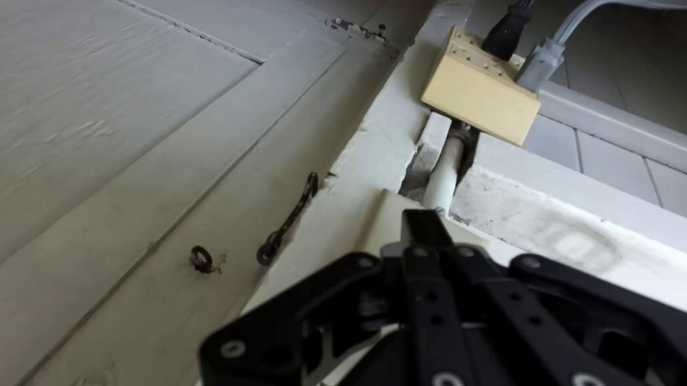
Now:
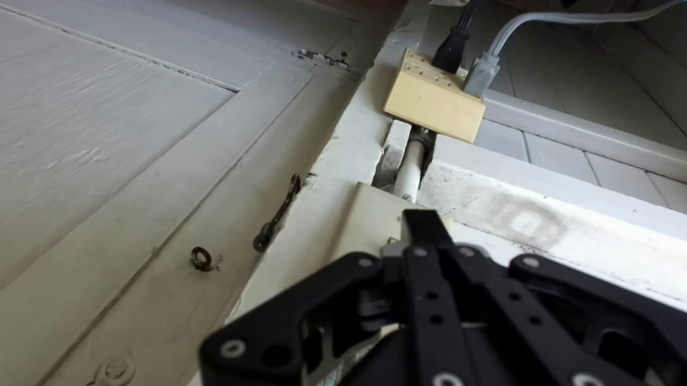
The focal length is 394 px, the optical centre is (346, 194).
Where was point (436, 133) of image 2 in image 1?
[479, 131]
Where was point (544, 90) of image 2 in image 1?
[602, 81]
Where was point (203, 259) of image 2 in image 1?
[203, 260]
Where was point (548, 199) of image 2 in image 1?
[605, 223]
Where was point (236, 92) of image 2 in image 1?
[260, 64]
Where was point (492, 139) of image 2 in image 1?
[540, 137]
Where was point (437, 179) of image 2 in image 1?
[475, 186]
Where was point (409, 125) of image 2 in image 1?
[449, 120]
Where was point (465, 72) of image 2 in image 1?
[520, 59]
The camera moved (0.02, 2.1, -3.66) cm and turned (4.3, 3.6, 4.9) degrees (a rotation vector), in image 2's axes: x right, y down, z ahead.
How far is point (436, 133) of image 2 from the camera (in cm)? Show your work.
In image 1: (479, 131)
Lens distortion: small
Corrected for the turn = (479, 131) rotated by (-4.3, -3.6, -4.9) degrees = (446, 152)
Disparity in y = 152 - 133 = 19 px
Pixels from centre = 152 - 194 = -42 px
Depth = (focal length * move down - pixels from centre * move ahead) / disparity = (394 * 2.1 - (-42) * (-3.66)) / 19 = (827.4 - 153.72) / 19 = 673.68 / 19 = 35.5 cm
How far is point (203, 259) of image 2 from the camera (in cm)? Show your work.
In image 1: (203, 260)
Lens distortion: small
Corrected for the turn = (203, 260) rotated by (-4.3, -3.6, -4.9) degrees = (179, 307)
Disparity in y = 307 - 259 = 48 px
Pixels from centre = 307 - 194 = 113 px
Depth = (focal length * move down - pixels from centre * move ahead) / disparity = (394 * 2.1 - 113 * (-3.66)) / 48 = (827.4 - (-413.58)) / 48 = 1240.98 / 48 = 25.9 cm
